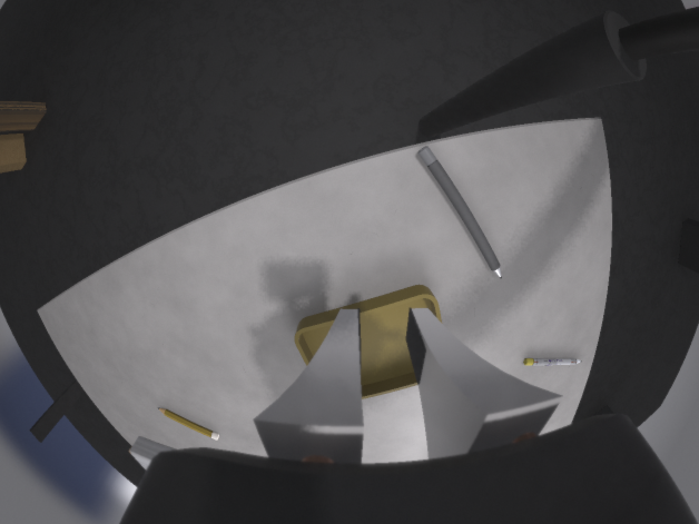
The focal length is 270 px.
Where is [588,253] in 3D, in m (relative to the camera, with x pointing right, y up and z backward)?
(0.258, 0.009, -0.217)

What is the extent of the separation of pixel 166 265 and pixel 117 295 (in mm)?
97

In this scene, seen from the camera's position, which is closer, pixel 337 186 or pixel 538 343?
pixel 337 186

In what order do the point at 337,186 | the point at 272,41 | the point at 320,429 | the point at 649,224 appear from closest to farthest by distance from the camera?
the point at 320,429
the point at 337,186
the point at 272,41
the point at 649,224

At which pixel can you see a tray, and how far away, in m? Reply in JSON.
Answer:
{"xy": [376, 337], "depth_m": 0.239}

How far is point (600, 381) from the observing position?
149.9cm

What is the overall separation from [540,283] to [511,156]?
5.04 inches

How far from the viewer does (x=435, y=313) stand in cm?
21.5

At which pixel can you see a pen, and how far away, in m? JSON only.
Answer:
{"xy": [460, 207], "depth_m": 0.195}

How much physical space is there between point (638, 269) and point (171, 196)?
287.9 centimetres

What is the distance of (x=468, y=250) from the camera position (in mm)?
216

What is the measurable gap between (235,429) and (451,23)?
1.456 m

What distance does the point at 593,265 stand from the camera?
222 millimetres

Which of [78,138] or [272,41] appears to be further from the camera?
[78,138]

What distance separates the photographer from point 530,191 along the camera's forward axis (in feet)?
0.653

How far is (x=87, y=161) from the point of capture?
0.943m

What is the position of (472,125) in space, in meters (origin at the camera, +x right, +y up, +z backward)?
(0.505, 0.561, -0.949)

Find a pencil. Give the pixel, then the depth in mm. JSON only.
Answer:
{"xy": [189, 424], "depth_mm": 286}

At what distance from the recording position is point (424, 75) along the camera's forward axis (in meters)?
0.886

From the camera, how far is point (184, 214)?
1061 millimetres
